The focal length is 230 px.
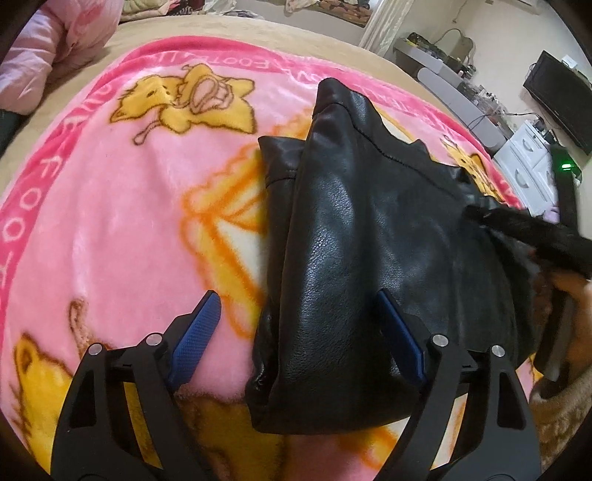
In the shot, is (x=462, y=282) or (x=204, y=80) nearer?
(x=462, y=282)

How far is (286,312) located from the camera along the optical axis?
3.25 inches

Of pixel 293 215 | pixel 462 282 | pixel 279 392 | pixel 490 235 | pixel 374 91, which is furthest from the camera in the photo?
pixel 374 91

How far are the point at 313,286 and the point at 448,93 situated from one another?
2.16m

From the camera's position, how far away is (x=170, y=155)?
0.17m

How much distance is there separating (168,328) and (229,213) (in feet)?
0.32

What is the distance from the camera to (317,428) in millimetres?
68

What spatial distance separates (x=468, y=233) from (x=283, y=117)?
0.24 meters

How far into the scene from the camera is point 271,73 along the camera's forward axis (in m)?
0.32

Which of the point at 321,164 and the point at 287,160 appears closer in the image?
the point at 321,164

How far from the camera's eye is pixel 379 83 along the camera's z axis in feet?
1.57

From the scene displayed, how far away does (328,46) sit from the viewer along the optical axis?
71.4 centimetres

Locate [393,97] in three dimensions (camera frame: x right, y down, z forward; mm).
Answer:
(238, -336, 444)

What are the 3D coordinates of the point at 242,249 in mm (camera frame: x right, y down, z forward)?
(-34, 9, 144)

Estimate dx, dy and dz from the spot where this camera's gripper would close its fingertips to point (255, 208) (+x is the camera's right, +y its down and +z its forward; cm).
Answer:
(-2.9, -5.4, 3.4)

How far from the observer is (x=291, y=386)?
0.228 ft

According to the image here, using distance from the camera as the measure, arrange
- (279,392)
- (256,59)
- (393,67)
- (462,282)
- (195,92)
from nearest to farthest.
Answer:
(279,392) → (462,282) → (195,92) → (256,59) → (393,67)

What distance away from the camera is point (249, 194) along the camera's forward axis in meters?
0.17

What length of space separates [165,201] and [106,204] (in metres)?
0.05

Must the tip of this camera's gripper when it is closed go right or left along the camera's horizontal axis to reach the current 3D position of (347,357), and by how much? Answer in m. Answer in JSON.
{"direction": "right", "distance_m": 0.021}

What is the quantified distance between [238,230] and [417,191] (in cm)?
13.9

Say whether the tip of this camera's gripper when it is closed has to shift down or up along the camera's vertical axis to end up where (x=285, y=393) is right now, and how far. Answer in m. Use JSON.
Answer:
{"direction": "down", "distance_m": 0.023}

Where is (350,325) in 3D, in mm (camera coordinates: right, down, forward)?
(22, 37, 87)

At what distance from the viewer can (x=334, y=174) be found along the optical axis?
11.1 centimetres

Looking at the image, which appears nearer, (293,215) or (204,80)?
(293,215)

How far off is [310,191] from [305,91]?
29.5 cm

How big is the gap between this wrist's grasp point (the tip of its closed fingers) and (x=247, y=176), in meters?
0.10
